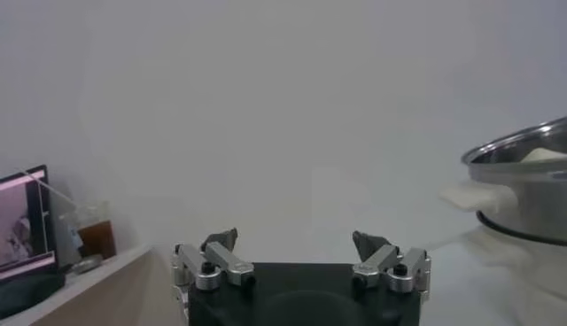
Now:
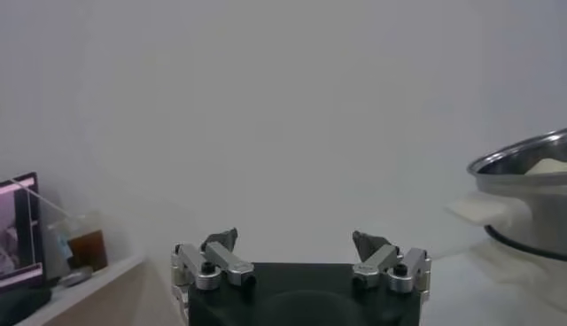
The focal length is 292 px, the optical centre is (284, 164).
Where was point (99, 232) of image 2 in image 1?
[108, 222]
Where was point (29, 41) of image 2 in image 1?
[36, 36]
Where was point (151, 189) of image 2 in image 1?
[157, 180]
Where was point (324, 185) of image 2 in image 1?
[325, 176]
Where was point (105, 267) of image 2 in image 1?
[114, 256]
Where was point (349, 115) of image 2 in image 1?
[349, 108]
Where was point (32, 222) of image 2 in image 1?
[43, 213]
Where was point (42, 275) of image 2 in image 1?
[54, 262]
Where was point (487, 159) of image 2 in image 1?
[481, 150]
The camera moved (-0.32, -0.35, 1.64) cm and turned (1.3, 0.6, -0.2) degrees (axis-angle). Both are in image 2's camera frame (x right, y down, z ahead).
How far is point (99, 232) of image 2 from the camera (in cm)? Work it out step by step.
In image 1: (108, 222)
Lens distortion: small
Corrected for the turn = (108, 222) rotated by (-1.3, -0.6, 0.2) degrees = (103, 229)
Parallax in x = 103 − 99 = 4 px, too small to triangulate
Depth ≈ 64.6 cm
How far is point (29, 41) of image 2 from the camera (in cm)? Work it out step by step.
In image 1: (36, 36)
Lens distortion: small
Corrected for the turn = (36, 36) rotated by (-1.3, -0.6, 0.2) degrees = (34, 42)
Parallax in x = 34 − 29 = 5 px, too small to triangulate
Depth ≈ 68.8 cm
